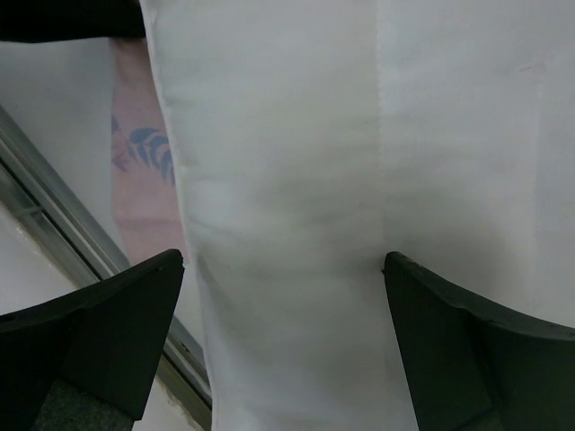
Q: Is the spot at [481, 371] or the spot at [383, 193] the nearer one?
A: spot at [481, 371]
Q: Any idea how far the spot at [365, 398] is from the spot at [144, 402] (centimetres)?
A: 10.9
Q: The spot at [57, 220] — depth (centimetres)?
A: 25.8
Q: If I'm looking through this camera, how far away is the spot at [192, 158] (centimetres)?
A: 16.4
